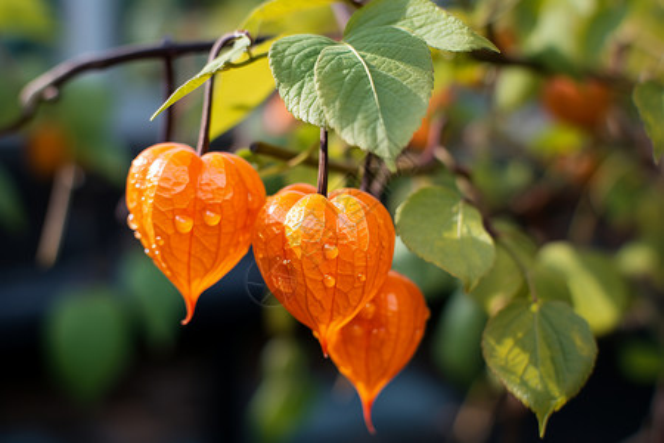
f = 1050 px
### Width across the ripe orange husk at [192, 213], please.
about 40mm

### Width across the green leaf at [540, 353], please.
about 34mm

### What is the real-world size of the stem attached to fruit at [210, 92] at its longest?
about 37mm

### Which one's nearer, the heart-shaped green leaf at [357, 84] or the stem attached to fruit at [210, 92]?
the heart-shaped green leaf

